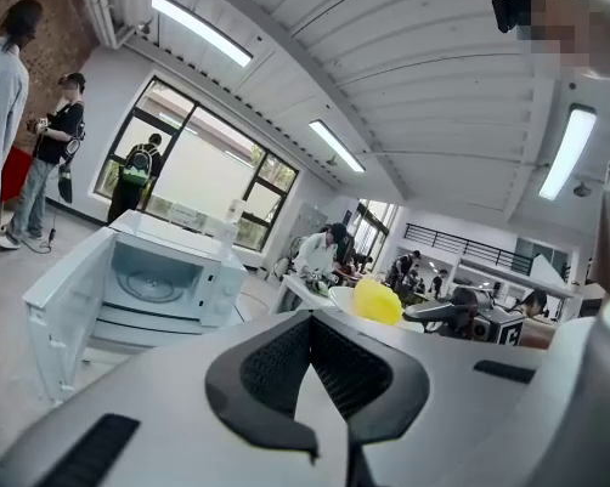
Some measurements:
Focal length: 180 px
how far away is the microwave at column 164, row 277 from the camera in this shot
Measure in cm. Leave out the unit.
66.6
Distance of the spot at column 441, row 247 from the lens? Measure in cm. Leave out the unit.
541.9
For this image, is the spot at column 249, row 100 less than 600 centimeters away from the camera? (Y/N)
Y
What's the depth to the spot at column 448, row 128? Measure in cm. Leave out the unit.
146.5
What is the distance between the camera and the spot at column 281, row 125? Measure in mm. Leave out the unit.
3005
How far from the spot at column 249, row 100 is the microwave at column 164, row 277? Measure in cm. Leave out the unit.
316.2
